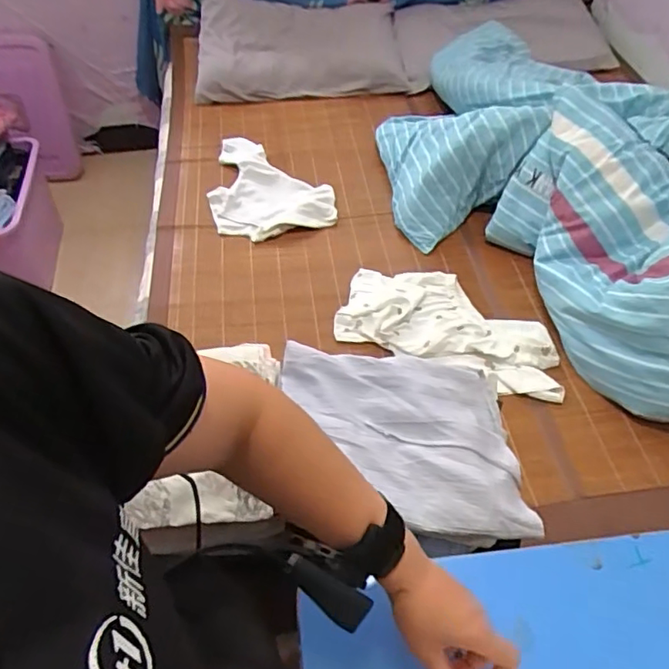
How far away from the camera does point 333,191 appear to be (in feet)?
5.029

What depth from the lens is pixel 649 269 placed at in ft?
3.398

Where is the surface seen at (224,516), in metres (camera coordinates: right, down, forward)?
(-0.126, 0.209, 0.649)

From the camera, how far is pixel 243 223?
1.450 m

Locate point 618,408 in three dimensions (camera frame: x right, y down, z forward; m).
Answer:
(0.539, 0.140, 1.075)

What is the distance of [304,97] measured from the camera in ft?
6.369

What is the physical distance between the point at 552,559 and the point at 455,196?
1032 mm

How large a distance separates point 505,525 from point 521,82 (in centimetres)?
131.7

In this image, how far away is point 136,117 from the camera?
7.947ft

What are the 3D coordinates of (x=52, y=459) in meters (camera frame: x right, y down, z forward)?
(-0.108, 0.048, 0.217)

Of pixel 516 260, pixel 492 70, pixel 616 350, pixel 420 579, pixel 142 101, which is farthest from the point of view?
pixel 142 101

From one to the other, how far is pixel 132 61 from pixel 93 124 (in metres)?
0.361

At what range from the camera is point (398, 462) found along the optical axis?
2.262 ft

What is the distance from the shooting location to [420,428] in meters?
0.709

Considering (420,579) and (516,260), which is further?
(516,260)

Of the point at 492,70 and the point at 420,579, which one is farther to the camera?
the point at 492,70

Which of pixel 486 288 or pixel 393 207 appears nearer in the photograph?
pixel 486 288

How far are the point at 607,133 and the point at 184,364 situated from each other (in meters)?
1.165

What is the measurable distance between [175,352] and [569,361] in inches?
39.38

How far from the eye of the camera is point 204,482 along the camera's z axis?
25.65 inches

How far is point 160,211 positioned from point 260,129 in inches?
20.88

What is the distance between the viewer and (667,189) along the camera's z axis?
113.3 centimetres

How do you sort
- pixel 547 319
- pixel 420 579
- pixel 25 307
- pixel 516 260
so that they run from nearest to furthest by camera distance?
pixel 25 307, pixel 420 579, pixel 547 319, pixel 516 260
